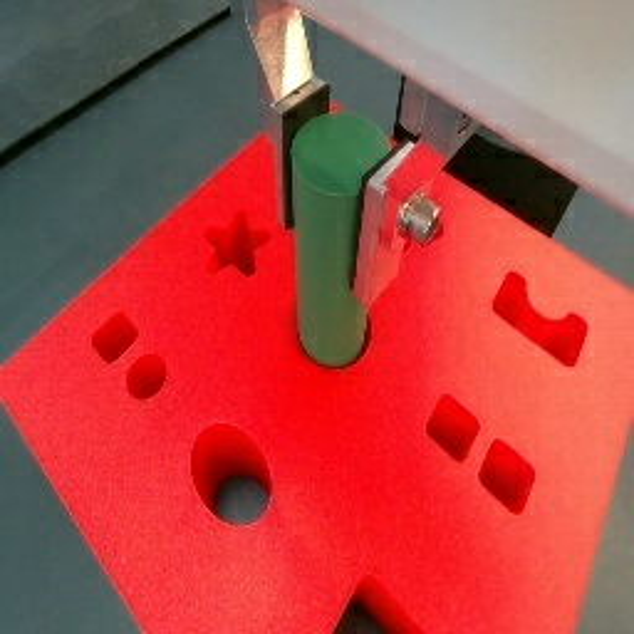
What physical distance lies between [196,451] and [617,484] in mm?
214

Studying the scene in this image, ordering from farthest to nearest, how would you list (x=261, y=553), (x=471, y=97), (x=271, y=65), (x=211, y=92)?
1. (x=211, y=92)
2. (x=261, y=553)
3. (x=271, y=65)
4. (x=471, y=97)

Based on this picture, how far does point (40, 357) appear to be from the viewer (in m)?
0.177

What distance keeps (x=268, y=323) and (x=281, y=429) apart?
0.041 metres

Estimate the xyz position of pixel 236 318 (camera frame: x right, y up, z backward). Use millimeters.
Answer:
(-35, 1, -187)

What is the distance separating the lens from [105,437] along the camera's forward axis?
0.525 feet

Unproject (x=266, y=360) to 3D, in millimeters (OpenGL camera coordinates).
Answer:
(-20, -14, -176)

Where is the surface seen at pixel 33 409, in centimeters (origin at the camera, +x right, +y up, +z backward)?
(-11.9, -2.9, -16.6)

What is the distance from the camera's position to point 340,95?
36.1cm

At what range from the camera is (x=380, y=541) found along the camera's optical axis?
0.142 metres

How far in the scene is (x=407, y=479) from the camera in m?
0.153

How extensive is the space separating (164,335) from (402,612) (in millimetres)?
132

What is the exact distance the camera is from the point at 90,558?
0.186 m

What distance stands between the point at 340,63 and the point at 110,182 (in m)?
0.234

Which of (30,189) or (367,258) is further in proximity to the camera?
(30,189)

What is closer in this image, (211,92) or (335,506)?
(335,506)

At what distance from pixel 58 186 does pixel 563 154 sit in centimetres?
34.5

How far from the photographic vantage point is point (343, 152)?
0.122 m

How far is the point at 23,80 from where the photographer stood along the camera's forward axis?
320 mm

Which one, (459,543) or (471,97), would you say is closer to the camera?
(471,97)

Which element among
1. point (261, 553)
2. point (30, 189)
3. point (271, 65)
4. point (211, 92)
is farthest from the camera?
point (211, 92)

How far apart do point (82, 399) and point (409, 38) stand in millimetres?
165

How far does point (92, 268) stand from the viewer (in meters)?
0.266
